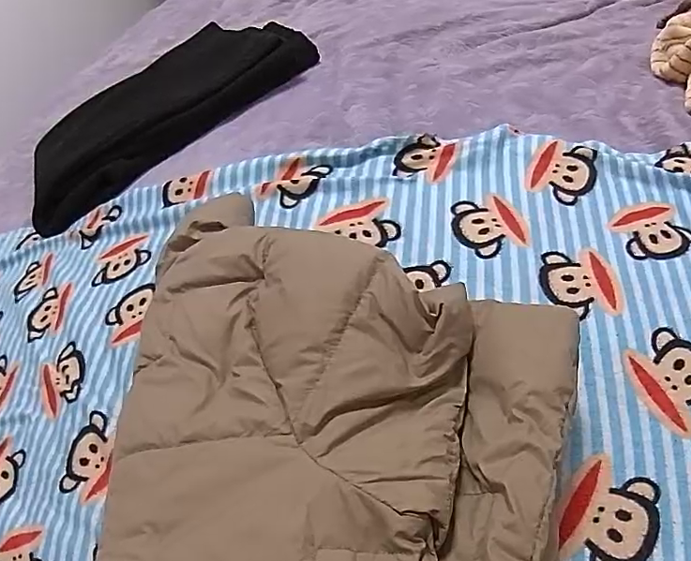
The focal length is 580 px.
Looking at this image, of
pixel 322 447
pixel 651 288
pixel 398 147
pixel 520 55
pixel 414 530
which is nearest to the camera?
pixel 414 530

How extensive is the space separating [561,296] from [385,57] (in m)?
0.50

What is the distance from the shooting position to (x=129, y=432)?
13.63 inches

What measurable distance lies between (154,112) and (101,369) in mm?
419

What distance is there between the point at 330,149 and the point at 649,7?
655mm

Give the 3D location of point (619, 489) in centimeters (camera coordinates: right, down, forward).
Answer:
(18.1, 13.2, 33.0)

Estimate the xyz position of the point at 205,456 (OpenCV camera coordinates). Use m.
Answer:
(-0.081, 0.095, 0.307)

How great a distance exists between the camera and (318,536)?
25.7cm

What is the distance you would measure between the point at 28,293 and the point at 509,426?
62.4 cm

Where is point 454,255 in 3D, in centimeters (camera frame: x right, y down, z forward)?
(9.6, -2.4, 51.1)

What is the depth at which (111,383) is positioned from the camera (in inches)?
20.27

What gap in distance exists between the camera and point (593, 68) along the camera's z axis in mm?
704

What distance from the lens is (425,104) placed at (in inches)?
27.82

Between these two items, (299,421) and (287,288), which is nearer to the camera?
(299,421)

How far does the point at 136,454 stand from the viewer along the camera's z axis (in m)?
0.33

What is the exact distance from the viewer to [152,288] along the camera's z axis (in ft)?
1.92

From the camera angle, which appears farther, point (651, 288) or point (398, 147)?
point (398, 147)

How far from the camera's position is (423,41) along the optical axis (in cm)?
81.8

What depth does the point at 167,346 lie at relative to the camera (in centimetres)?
38.1

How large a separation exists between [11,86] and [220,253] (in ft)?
5.82

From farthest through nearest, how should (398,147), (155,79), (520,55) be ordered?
1. (155,79)
2. (520,55)
3. (398,147)

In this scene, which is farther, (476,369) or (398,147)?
(398,147)

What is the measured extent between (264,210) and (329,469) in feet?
1.25
